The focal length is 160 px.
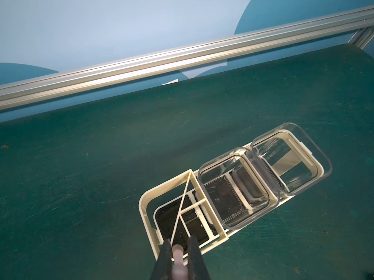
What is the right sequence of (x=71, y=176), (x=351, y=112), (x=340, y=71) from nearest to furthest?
(x=71, y=176) → (x=351, y=112) → (x=340, y=71)

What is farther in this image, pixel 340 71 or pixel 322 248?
pixel 340 71

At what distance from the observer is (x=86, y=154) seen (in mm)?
313

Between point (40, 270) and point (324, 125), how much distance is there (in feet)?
1.903

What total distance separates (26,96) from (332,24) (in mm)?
675

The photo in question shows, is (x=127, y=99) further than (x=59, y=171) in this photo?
Yes

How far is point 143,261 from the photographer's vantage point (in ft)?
0.742

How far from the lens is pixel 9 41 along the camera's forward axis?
268mm

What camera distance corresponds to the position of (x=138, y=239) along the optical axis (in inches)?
9.49

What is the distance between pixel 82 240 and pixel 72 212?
0.050m

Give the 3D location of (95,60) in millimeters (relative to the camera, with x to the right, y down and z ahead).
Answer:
(-196, -159, 337)

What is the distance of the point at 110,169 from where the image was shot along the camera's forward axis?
0.298m

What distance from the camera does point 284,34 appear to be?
15.14 inches

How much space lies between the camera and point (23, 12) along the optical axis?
0.250 m

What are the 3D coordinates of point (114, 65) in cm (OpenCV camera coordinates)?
(-14.8, -14.0, 32.3)

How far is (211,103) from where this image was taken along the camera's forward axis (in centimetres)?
38.3

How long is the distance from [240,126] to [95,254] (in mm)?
350

